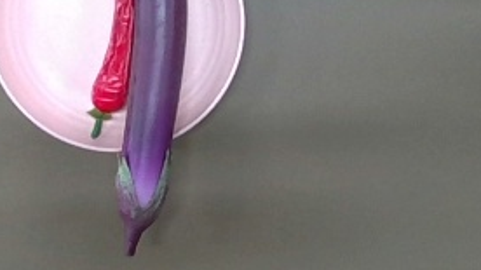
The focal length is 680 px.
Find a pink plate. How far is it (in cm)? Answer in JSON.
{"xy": [46, 4], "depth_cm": 52.5}
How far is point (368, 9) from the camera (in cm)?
52.5
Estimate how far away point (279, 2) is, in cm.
52.8
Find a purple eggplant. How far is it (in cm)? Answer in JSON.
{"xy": [155, 47], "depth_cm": 47.1}
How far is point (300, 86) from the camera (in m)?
0.534
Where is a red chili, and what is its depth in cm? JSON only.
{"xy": [122, 21], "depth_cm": 50.8}
